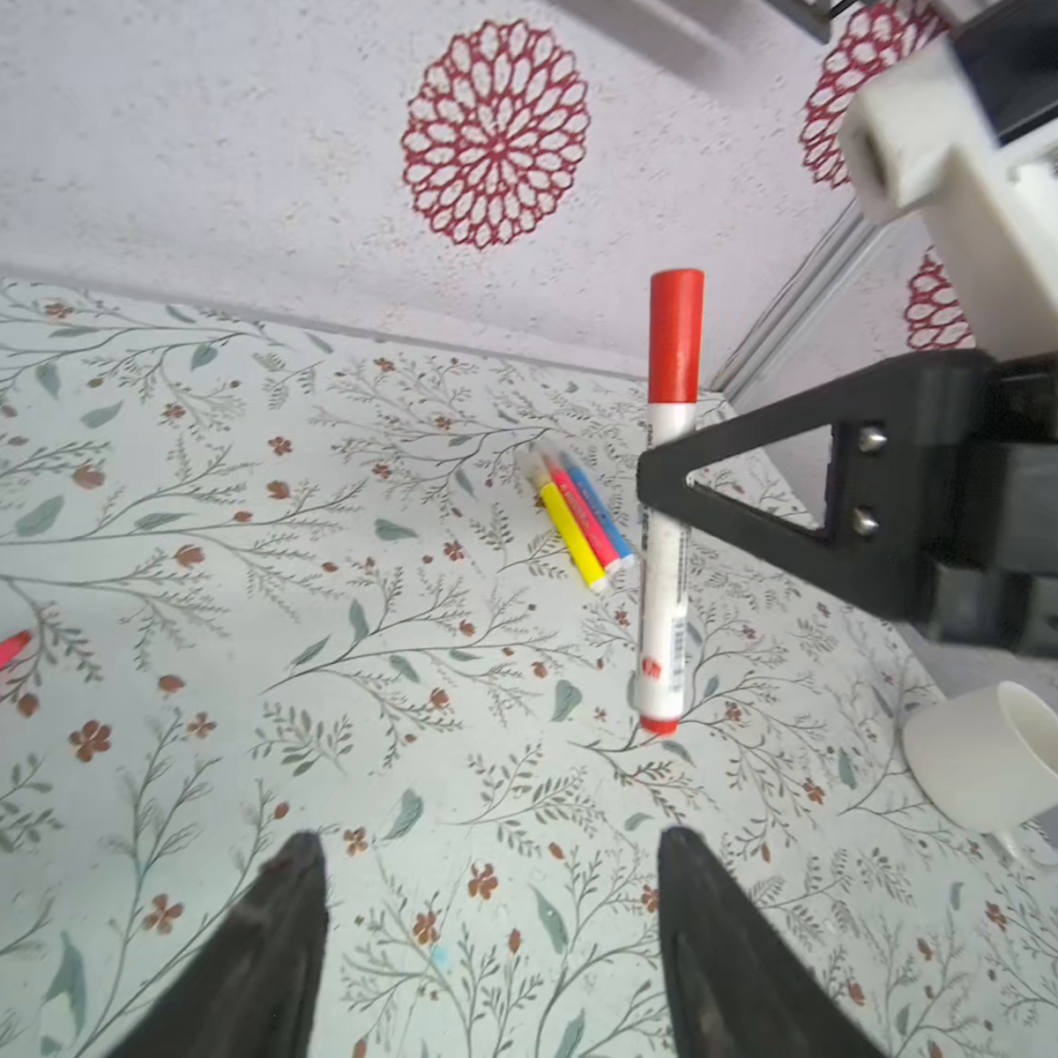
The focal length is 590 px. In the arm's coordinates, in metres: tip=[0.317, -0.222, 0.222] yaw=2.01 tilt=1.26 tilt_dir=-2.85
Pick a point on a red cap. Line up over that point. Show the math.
Red cap: pixel (674, 292)
Where the gripper would land: (268, 1026)
Gap right in the image ≈ 0.045 m
Gap up in the image ≈ 0.145 m
Image right, in the arm's axes = (cos(yaw), sin(yaw)) = (cos(2.01), sin(2.01)) = (-0.425, 0.905)
Image up, in the arm's axes = (-sin(yaw), cos(yaw)) = (-0.905, -0.425)
Move = gap right · image right + gap up · image up = 0.045 · (-0.425, 0.905) + 0.145 · (-0.905, -0.425) = (-0.150, -0.021) m
New position = tip + move = (0.317, -0.222) + (-0.150, -0.021) = (0.167, -0.243) m
Distance to move = √((-0.150)² + (-0.021)²) = 0.151 m
Lined up before moving (within 0.02 m)? 0.151 ≥ 0.02, so no
